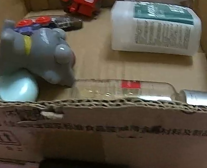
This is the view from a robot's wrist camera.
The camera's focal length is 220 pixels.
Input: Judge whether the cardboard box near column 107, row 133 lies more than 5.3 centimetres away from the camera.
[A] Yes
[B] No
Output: A
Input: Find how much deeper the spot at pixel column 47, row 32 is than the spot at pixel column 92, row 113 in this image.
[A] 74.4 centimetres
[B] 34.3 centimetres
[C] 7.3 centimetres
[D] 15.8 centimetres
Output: C
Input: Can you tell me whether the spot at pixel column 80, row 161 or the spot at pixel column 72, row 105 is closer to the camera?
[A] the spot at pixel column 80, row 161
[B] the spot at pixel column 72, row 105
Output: B
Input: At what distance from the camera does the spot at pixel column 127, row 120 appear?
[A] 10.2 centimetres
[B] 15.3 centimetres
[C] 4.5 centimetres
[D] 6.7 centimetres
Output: A
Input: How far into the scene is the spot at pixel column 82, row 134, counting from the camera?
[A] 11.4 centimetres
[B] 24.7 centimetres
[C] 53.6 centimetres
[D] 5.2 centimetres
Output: A
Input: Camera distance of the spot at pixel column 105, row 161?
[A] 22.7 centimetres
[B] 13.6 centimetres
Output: B
